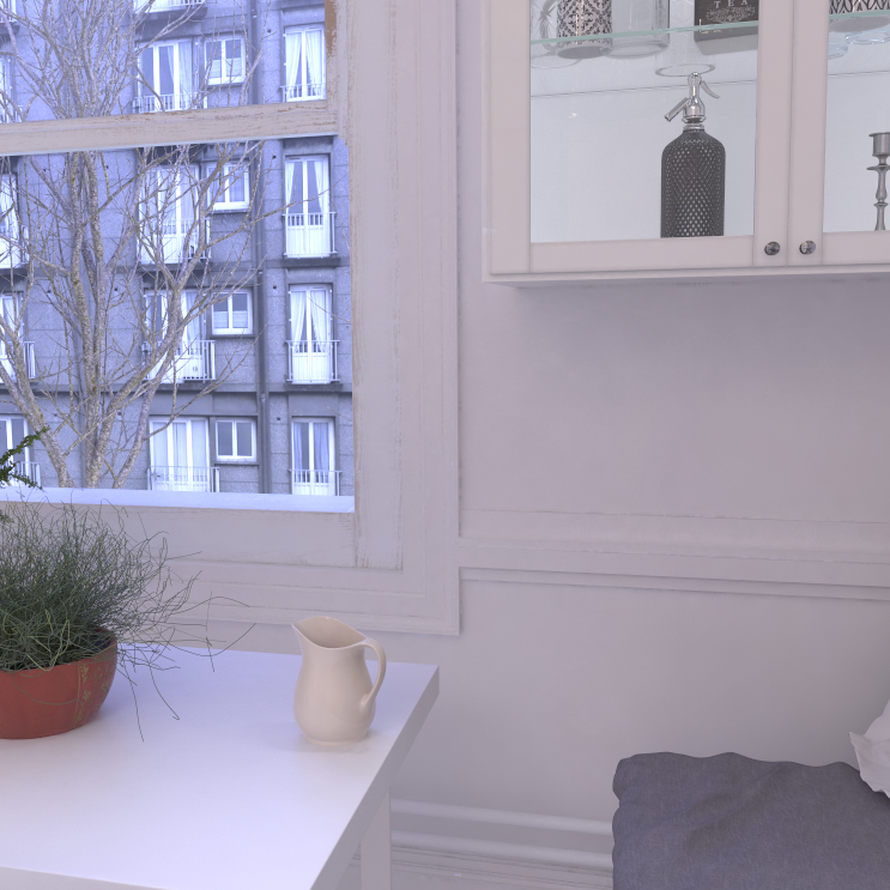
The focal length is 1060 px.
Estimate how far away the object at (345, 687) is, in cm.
145.5
